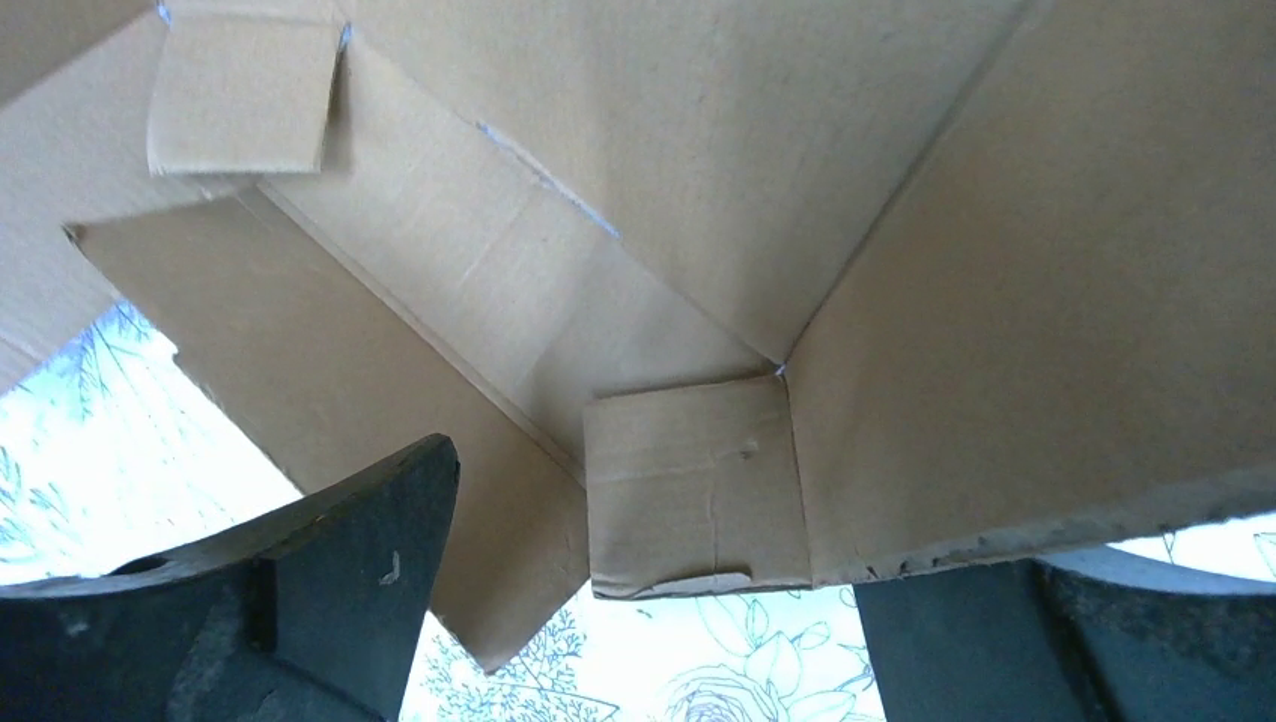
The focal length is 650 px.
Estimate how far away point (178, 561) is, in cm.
7.7
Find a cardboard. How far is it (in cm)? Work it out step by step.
Pixel: (246, 66)
Edges: (154, 92), (327, 104)
Apparent size = sqrt((327 - 154)^2 + (104 - 92)^2) = 173 px
Physical size ≈ 4.7 cm
Depth = focal length * physical size / apparent size = 650 * 4.7 / 173 = 17.7 cm
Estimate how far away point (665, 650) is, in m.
0.187
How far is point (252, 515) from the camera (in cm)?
21.8
